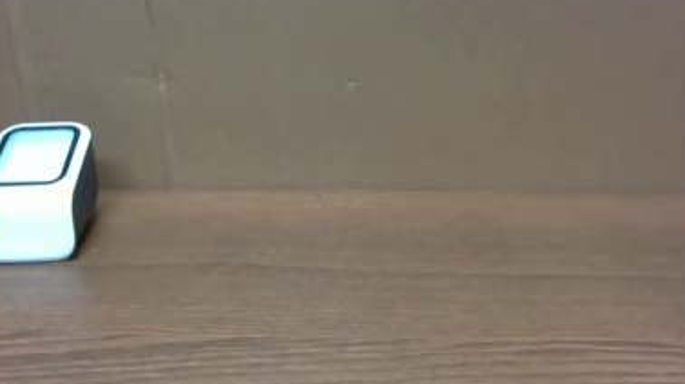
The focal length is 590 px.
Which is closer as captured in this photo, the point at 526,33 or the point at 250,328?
the point at 250,328

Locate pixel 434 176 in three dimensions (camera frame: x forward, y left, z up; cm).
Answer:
(63.2, -9.5, 1.6)

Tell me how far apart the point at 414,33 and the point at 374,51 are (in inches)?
1.61

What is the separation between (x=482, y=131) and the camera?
0.612 metres

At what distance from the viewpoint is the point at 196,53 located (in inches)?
22.76

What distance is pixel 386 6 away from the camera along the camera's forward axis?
0.562m

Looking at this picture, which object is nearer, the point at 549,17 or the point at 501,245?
the point at 501,245

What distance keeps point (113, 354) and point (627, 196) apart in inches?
20.59

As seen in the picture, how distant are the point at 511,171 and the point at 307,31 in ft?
0.841

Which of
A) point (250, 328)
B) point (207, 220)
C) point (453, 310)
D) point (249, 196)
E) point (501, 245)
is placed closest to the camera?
point (250, 328)

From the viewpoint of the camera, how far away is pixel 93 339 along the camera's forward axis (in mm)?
393

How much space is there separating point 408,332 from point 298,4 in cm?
32.5

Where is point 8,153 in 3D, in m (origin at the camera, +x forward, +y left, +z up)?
(0.506, 0.300, 0.035)

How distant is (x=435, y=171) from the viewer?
0.630m

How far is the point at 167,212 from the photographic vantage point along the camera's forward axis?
0.583m

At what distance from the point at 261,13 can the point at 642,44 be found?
0.361 metres

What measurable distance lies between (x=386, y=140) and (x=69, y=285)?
33.4 centimetres

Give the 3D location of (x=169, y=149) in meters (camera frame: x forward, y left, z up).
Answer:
(0.618, 0.185, 0.045)

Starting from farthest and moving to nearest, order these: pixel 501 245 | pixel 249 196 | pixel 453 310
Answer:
1. pixel 249 196
2. pixel 501 245
3. pixel 453 310

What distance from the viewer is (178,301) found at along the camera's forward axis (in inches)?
17.22

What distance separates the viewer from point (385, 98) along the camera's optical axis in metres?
0.597

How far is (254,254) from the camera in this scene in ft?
1.666
